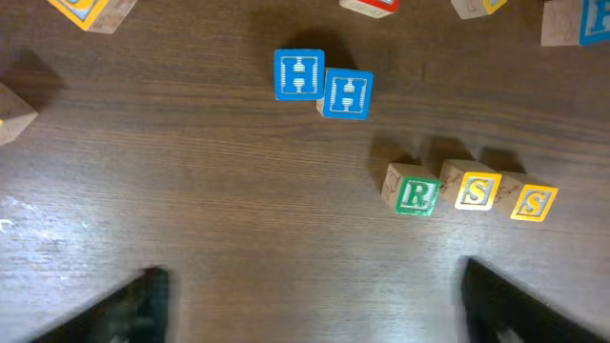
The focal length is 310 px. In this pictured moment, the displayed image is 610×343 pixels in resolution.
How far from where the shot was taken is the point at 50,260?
252mm

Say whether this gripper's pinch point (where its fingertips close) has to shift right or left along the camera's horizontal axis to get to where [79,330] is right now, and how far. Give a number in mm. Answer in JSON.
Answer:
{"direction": "left", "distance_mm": 43}

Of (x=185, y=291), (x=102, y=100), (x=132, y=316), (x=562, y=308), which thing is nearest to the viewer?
(x=132, y=316)

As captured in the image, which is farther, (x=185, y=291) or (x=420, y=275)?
(x=420, y=275)

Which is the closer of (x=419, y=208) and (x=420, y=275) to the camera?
(x=419, y=208)

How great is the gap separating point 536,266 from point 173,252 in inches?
13.66

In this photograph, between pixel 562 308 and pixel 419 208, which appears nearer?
pixel 419 208

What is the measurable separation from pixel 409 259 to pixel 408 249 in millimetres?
12

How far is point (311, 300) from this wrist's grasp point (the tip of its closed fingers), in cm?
21.8

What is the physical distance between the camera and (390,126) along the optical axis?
0.791ft

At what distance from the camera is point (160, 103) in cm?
21.8

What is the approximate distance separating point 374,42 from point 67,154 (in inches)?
9.31

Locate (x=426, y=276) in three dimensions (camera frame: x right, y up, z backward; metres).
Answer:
(0.117, -0.101, -0.298)

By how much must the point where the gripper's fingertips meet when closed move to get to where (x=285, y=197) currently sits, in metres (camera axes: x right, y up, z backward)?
(-0.015, 0.013, -0.159)

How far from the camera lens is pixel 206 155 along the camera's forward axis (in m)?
0.235

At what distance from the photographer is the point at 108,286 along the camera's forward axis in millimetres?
267

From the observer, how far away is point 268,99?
22.5 cm

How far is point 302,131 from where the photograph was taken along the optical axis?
235 millimetres

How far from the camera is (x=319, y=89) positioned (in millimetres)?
196

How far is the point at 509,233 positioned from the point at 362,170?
0.163 metres

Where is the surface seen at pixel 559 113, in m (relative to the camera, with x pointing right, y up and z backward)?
(0.210, 0.048, -0.252)

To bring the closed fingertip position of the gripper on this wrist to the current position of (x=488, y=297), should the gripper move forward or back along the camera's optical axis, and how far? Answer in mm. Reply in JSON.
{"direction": "back", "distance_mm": 20}

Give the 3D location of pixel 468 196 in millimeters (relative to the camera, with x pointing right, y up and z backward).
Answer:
(124, -19, -234)

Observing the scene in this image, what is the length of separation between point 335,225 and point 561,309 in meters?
0.279

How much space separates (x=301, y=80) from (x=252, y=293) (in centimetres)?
19.8

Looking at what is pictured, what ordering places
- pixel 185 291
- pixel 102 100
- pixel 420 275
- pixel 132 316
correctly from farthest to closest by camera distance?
pixel 420 275 → pixel 185 291 → pixel 102 100 → pixel 132 316

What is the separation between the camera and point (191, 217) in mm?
251
